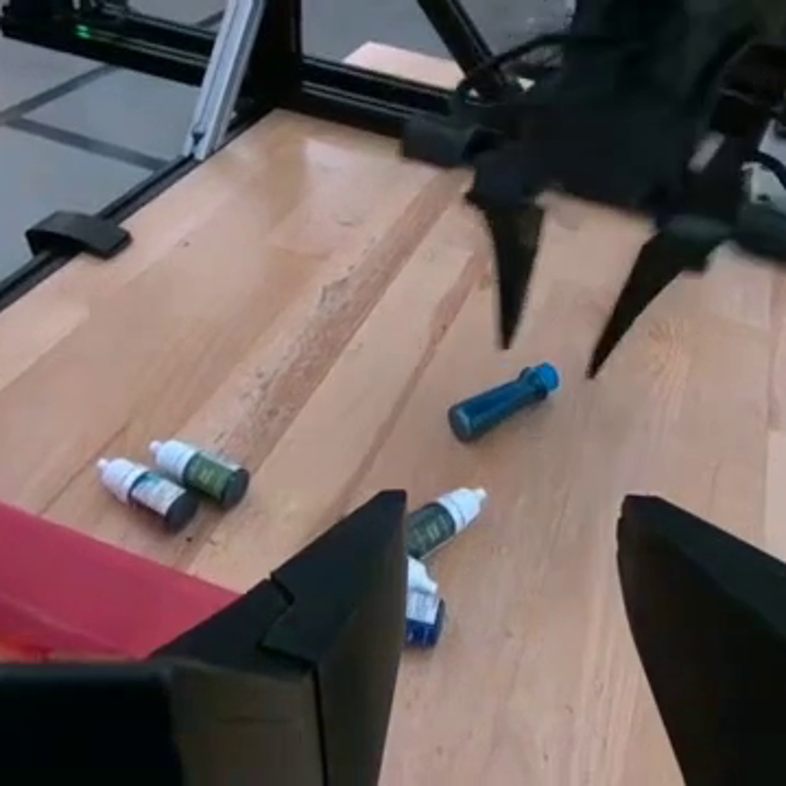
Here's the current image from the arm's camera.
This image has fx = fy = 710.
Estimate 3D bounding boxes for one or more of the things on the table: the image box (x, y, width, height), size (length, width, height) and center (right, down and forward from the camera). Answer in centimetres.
- small dropper bottle: [98, 458, 101, 75], [4.7, 1.5, 1.8], [-10.7, 4.5, 31.2] cm

